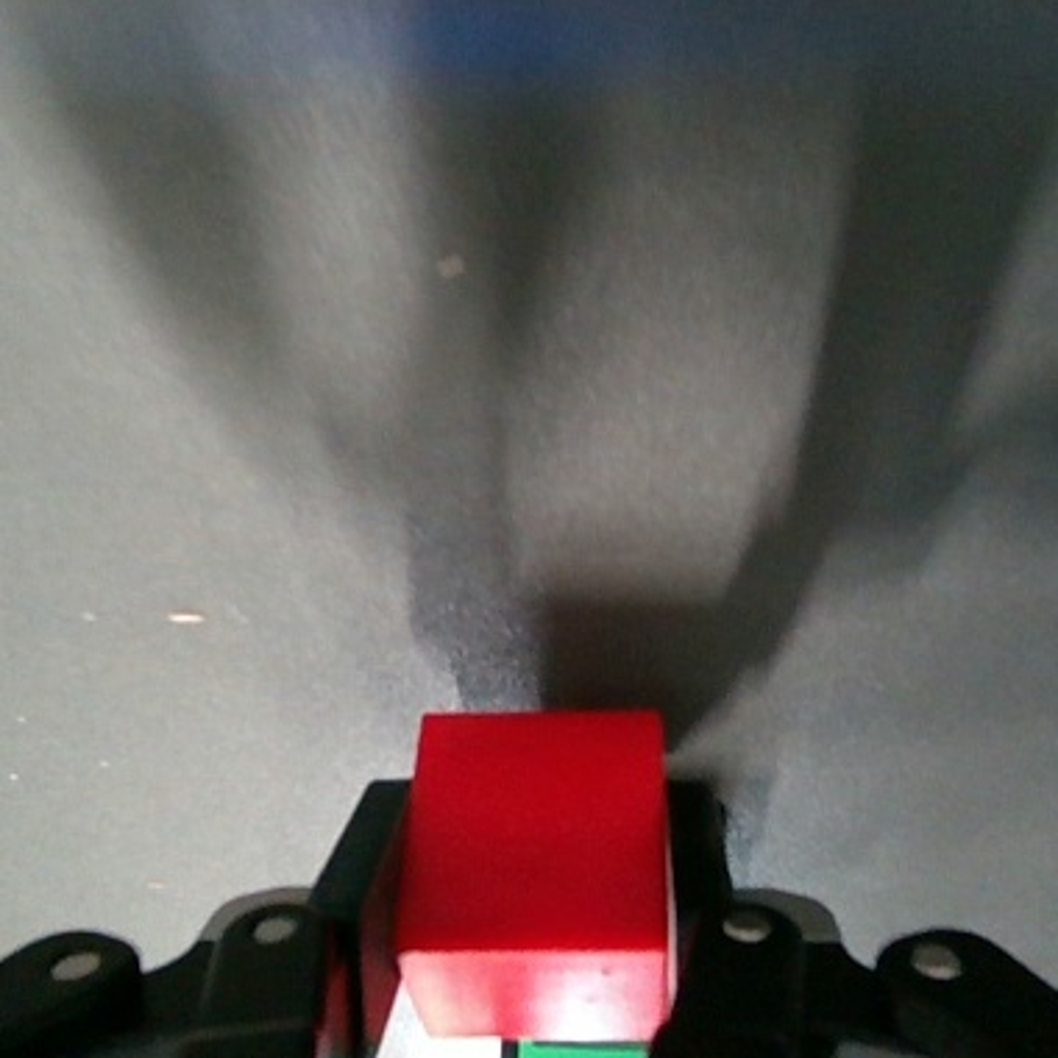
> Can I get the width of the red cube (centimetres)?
3.3 cm
